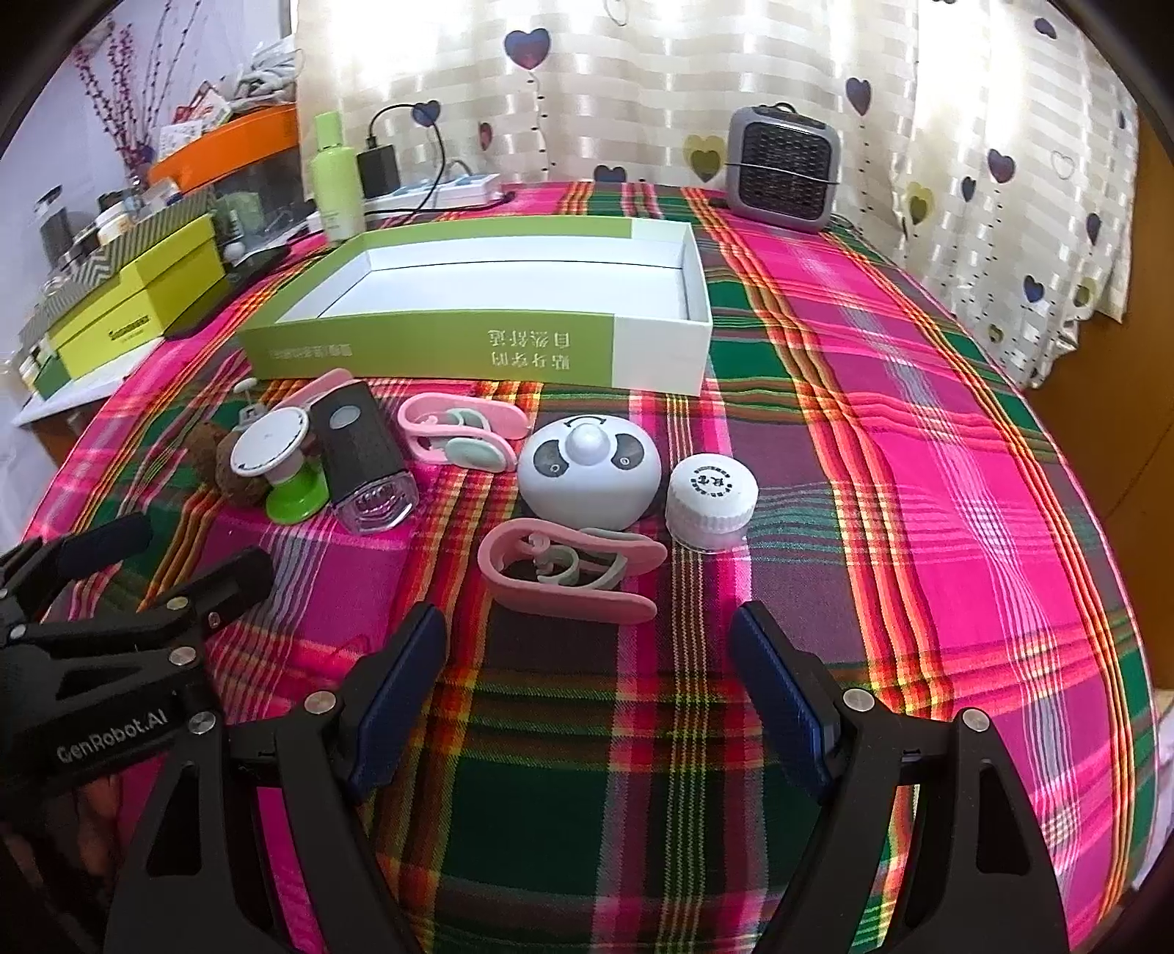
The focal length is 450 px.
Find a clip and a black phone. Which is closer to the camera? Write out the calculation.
Clip: pixel (564, 555), depth ≈ 12.1 cm
Black phone: pixel (250, 269), depth ≈ 32.9 cm
Compare the depths: 12.1 < 32.9
Closer to the camera: clip
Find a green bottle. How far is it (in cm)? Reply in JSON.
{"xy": [336, 164], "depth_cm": 30.3}
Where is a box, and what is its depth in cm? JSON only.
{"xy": [588, 269], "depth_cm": 26.9}
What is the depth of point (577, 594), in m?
0.111
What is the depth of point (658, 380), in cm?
17.9
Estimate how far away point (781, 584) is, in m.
0.126
